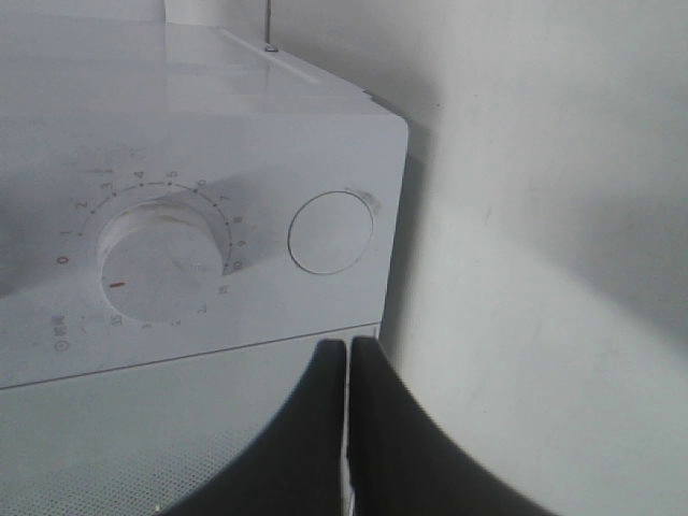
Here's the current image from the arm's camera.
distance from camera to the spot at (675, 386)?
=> The spot at (675, 386) sits about 13.1 centimeters away.
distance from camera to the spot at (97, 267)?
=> The spot at (97, 267) sits about 17.6 centimeters away.
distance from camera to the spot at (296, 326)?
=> The spot at (296, 326) sits about 21.9 centimeters away.
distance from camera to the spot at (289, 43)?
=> The spot at (289, 43) sits about 37.0 centimeters away.
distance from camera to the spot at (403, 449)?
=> The spot at (403, 449) sits about 7.5 centimeters away.
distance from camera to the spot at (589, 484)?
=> The spot at (589, 484) sits about 15.7 centimeters away.
